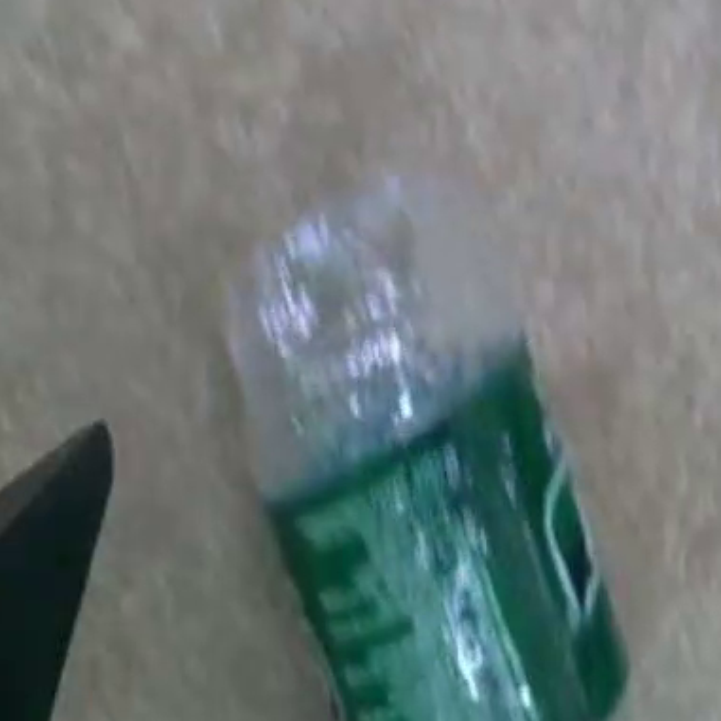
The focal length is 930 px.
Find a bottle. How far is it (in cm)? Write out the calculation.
Pixel: (415, 481)
Endpoints: (309, 625), (588, 534)
Size in the image = sqrt((588 - 309)^2 + (625 - 534)^2) = 293 px
Actual size ≈ 5.0 cm
Depth = focal length * actual size / size in the image = 930 * 5.0 / 293 = 15.9 cm
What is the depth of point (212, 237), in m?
0.203
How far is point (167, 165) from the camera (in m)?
0.202
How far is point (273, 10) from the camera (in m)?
0.219
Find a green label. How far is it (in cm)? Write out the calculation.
Pixel: (439, 561)
Endpoints: (320, 645), (593, 556)
Size in the image = sqrt((593 - 320)^2 + (645 - 556)^2) = 287 px
Actual size ≈ 4.9 cm
Depth = focal length * actual size / size in the image = 930 * 4.9 / 287 = 15.9 cm
